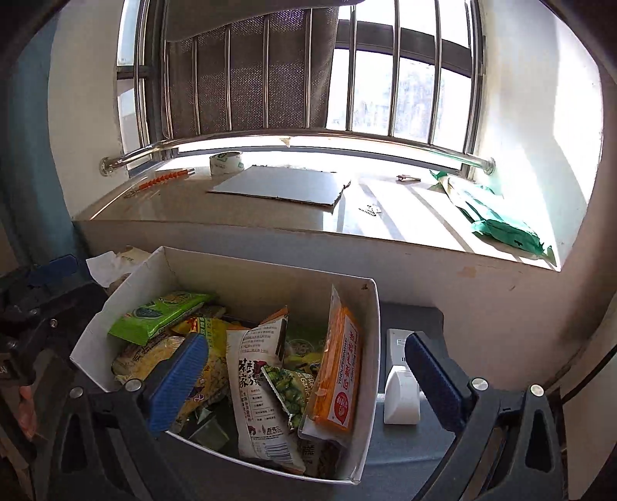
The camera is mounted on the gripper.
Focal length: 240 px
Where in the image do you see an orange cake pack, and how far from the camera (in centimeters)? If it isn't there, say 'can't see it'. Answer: x=339, y=370, 19.0 cm
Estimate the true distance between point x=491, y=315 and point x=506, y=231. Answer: about 17.3 cm
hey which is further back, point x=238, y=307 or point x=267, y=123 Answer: point x=267, y=123
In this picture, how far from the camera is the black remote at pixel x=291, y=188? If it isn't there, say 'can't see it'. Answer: can't see it
